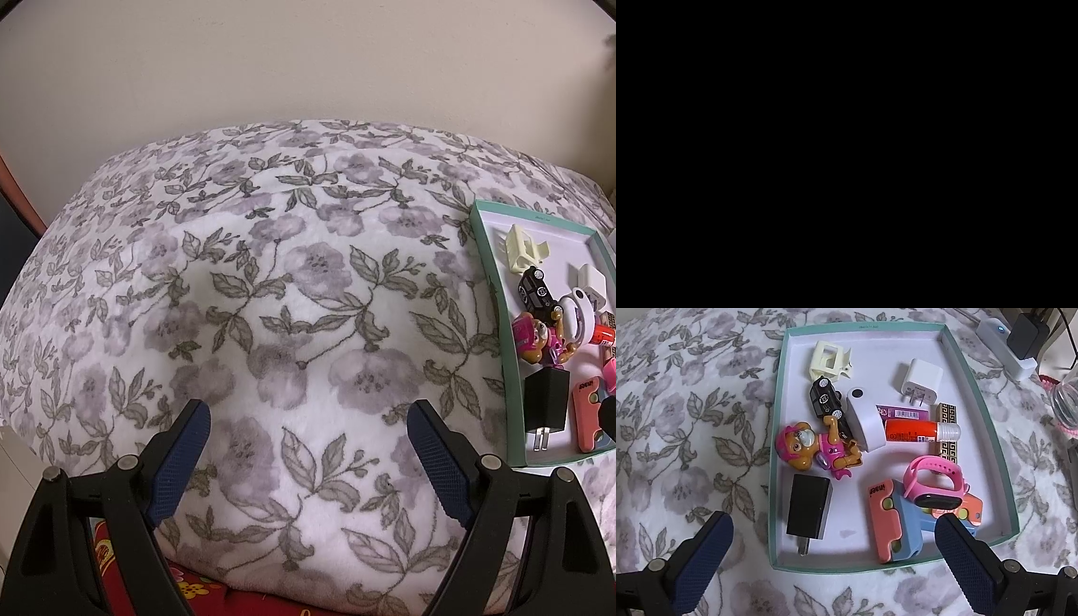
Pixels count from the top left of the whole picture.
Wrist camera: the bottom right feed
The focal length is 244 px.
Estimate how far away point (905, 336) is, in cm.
32.1
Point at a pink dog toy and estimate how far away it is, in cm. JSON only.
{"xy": [816, 450], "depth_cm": 22.7}
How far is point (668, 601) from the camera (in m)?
0.05
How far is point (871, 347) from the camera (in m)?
0.32
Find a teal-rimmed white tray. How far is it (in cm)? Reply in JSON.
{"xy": [997, 468], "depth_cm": 21.4}
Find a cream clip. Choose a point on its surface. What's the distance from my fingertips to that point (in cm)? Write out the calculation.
Where the fingertips would meet: pixel (834, 509), depth ≈ 12.9 cm
Cream clip: pixel (828, 359), depth ≈ 27.8 cm
Forward = object depth - fingertip depth = 27.8 - 12.9 = 14.9 cm
Right of the fingertips ≈ -0.6 cm
Down from the fingertips ≈ -13.4 cm
Distance = √(forward² + right² + down²) = √(14.9² + (-0.6)² + (-13.4)²) = 20.0 cm
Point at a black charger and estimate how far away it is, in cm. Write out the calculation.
Pixel: (809, 505)
Edges: (788, 512), (827, 517)
Span in the image = √((827 - 788)² + (517 - 512)²) = 39 px
Actual span ≈ 3.1 cm
Distance = focal length · actual span / span in the image = 244 · 3.1 / 39 = 19.4 cm
